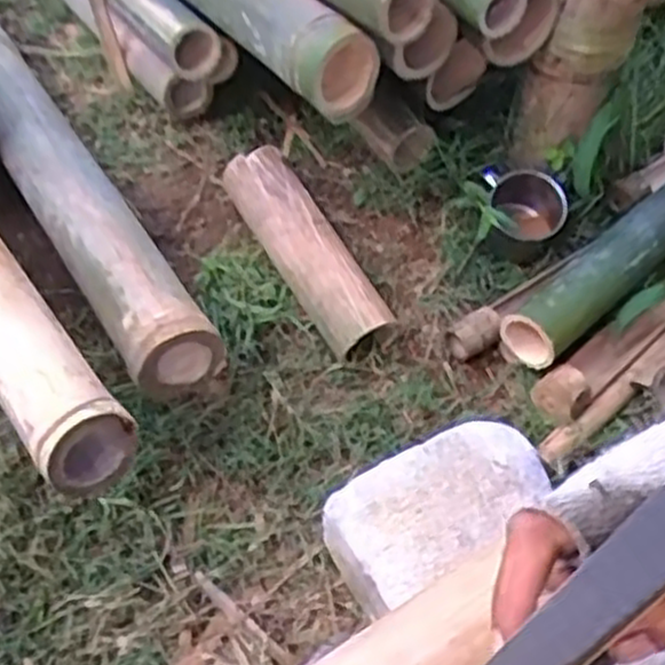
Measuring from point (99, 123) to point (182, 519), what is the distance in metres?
0.488

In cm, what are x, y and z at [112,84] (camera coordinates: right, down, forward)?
(-25.7, -29.1, 101.8)

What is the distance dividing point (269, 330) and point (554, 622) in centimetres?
55.6

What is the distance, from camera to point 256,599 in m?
0.713

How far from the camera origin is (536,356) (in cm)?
79.5

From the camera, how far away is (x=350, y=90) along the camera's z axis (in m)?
0.754

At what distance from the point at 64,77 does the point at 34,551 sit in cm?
61.9

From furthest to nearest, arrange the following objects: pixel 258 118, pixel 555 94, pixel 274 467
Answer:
pixel 258 118, pixel 555 94, pixel 274 467

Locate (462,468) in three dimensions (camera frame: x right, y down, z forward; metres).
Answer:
(0.106, 0.110, 0.693)

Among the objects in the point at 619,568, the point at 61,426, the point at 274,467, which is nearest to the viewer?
the point at 619,568

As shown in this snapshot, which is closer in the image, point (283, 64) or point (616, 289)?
point (283, 64)

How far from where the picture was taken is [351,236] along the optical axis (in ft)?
2.991

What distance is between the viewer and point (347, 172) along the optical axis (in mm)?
942

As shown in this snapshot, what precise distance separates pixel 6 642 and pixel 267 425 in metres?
0.277

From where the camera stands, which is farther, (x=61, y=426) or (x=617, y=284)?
(x=617, y=284)

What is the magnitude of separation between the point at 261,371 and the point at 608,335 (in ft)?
1.143

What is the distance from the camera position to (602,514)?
31.9 centimetres

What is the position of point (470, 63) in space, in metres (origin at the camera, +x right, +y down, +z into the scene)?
(0.139, -0.269, 0.864)

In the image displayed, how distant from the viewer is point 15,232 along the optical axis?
0.865 m

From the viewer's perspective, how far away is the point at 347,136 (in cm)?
93.2

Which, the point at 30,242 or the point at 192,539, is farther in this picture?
the point at 30,242

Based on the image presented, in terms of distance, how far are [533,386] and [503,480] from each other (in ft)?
0.465

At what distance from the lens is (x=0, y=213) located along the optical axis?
878 mm
